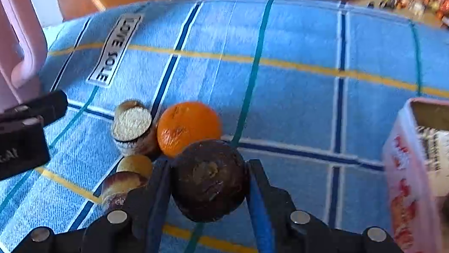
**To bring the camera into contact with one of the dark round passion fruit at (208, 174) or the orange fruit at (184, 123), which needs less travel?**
the dark round passion fruit

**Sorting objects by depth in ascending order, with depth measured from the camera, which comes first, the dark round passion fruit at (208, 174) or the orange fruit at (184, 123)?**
the dark round passion fruit

